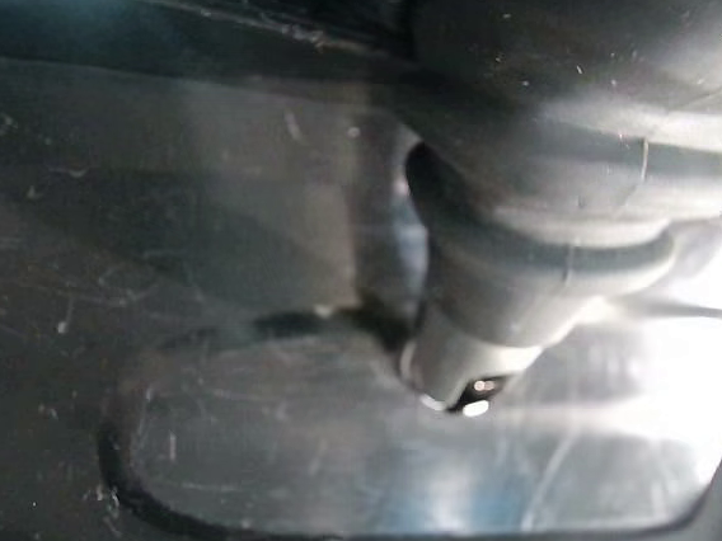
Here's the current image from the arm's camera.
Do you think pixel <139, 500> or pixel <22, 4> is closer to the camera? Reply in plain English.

In the depth comparison of pixel <139, 500> and pixel <22, 4>, the closer one is pixel <22, 4>.

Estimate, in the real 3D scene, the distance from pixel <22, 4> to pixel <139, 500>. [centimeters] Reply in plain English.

Pixel <22, 4> and pixel <139, 500> are 11.9 centimetres apart.

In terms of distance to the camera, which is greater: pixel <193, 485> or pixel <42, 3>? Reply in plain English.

In this photo, of pixel <193, 485> and pixel <42, 3>, the more distant one is pixel <193, 485>.

